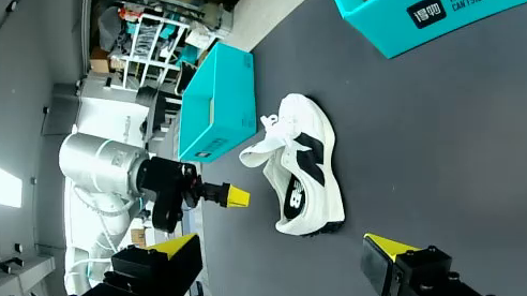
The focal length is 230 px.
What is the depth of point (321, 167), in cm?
40.3
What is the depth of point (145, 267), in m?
0.060
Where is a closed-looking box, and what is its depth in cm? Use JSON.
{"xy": [220, 101], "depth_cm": 58.7}
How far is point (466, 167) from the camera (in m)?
0.238
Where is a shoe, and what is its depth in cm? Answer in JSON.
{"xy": [302, 168], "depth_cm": 38.0}
